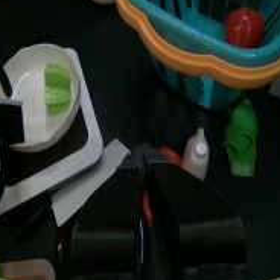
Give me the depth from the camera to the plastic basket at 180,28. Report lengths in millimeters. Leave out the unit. 220
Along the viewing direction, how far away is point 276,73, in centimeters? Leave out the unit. 20
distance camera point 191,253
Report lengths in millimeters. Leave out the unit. 72
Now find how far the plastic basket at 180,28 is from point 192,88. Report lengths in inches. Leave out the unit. 4
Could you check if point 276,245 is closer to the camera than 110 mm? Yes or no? no
